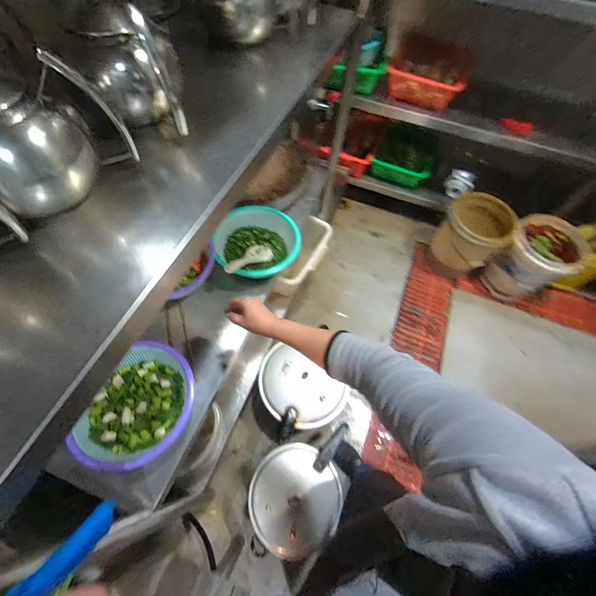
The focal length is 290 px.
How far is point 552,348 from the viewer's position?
1458 millimetres

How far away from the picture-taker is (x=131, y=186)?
0.44m

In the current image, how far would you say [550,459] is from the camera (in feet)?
0.61

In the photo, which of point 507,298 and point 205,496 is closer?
point 205,496

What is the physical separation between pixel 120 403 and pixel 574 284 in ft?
6.91

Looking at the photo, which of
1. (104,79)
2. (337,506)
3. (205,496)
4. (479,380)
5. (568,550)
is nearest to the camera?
(568,550)

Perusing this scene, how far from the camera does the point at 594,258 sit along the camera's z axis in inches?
58.06

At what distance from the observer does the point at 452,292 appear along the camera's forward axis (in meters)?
1.61

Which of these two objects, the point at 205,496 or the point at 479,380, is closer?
the point at 205,496

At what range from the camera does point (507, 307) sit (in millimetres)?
1556

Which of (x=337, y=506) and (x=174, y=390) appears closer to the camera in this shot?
(x=174, y=390)

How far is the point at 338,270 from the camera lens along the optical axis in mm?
1626

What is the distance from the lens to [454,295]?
159.9 cm

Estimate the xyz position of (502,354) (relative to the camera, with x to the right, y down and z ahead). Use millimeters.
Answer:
(1014, 281, 1455)

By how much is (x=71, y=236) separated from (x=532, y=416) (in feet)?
6.25

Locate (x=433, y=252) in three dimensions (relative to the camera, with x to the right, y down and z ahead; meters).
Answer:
(0.784, -0.260, 1.698)

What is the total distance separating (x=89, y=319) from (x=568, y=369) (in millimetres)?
1937

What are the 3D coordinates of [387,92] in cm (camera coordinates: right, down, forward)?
(43.6, -100.5, 143.5)

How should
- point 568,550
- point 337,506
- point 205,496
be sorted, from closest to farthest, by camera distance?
1. point 568,550
2. point 337,506
3. point 205,496

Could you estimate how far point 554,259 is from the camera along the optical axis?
4.219 feet

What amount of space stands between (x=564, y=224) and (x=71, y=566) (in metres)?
1.93

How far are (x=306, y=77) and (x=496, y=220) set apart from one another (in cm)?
131.9

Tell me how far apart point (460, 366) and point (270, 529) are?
44.51 inches
